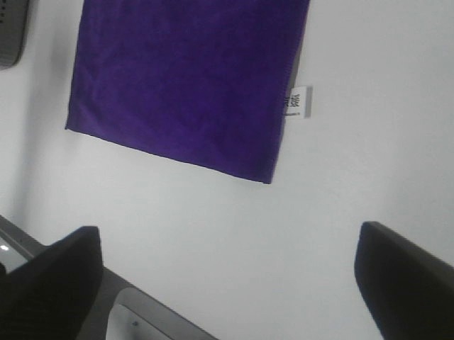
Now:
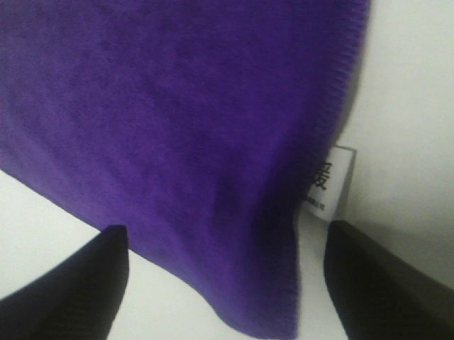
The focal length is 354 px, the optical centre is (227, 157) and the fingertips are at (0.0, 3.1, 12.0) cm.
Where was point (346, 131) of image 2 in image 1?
[303, 78]
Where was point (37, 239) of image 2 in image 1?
[132, 175]
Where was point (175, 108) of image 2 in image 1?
[220, 84]
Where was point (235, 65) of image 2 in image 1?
[249, 58]
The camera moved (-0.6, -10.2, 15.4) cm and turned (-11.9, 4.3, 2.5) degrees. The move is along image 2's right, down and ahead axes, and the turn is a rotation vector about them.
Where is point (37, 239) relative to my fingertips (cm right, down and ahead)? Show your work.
In image 1: (132, 175)
Lens distortion: small
With the camera's turn undone = (132, 175) rotated by (11.9, -4.3, -2.5) degrees = (101, 105)
Shift in y = 105 - 239 = -134 px
Pixels from centre = 105 - 157 = -52 px
Depth = (focal length * move down - pixels from centre * move ahead) / shift = (354 * (-10.2) - (-52) * 15.4) / (-134) = (-3610.8 - (-800.8)) / (-134) = -2810 / (-134) = 21.0 cm
Right of the camera: about -11.1 cm
Down from the camera: about 4.8 cm
From the fingertips = (right, down, depth) - fingertips = (-11.1, 4.8, 21.0) - (0.0, 3.1, 12.0) = (-11.1, 1.7, 9.0) cm
Between the fingers? no
